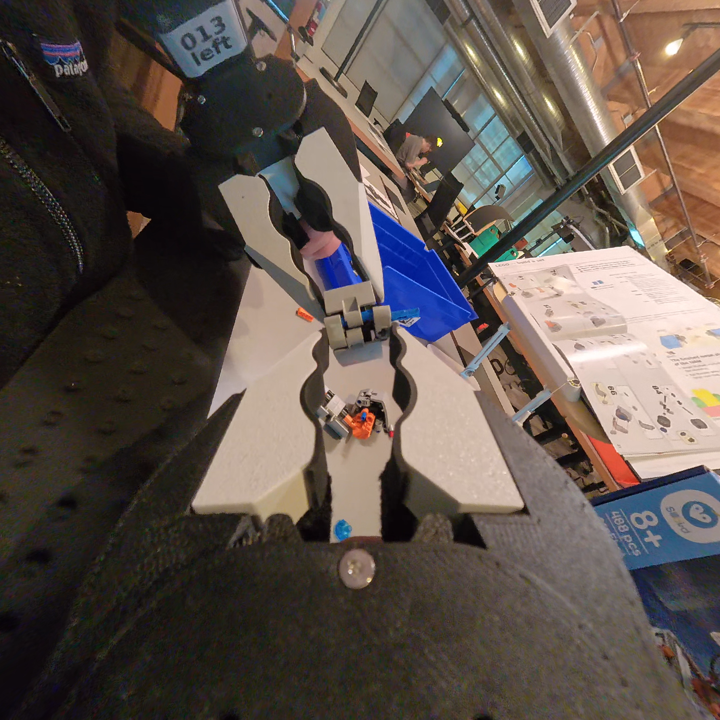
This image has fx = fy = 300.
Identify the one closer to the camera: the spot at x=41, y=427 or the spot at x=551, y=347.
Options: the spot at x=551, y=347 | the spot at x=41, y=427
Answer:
the spot at x=41, y=427
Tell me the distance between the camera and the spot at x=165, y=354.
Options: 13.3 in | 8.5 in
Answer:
8.5 in
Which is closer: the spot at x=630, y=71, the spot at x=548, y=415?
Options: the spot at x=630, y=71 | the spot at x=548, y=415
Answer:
the spot at x=548, y=415
